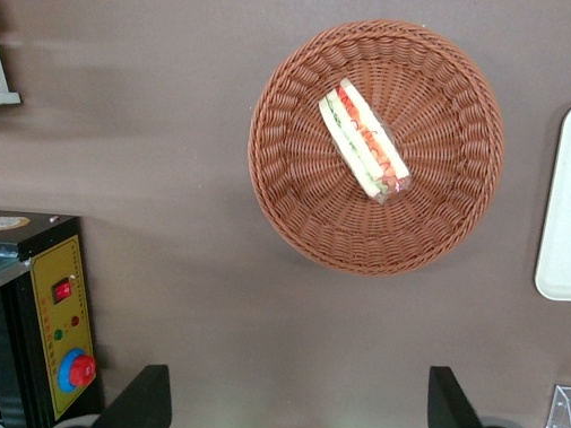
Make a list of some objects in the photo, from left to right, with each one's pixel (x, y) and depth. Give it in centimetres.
- wrapped sandwich: [362, 139]; 46.5 cm
- brown wicker basket: [443, 116]; 52.6 cm

